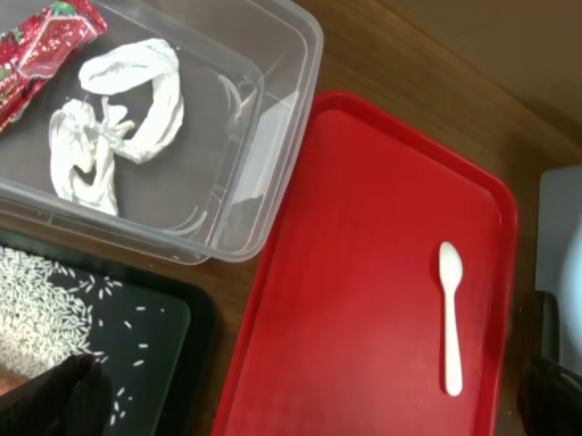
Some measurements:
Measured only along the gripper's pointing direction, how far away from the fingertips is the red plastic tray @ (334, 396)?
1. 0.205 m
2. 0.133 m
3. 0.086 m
1

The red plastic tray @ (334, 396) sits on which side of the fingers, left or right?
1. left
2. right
2

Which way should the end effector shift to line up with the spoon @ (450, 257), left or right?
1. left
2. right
2

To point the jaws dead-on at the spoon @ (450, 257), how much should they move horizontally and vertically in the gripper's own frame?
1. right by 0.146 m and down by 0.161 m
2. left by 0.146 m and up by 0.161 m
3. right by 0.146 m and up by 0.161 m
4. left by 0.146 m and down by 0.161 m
1

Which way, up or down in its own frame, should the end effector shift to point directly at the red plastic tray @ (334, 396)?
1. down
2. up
1

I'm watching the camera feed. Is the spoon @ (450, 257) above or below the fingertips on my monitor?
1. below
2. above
2

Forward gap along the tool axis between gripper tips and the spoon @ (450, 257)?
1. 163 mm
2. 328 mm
2

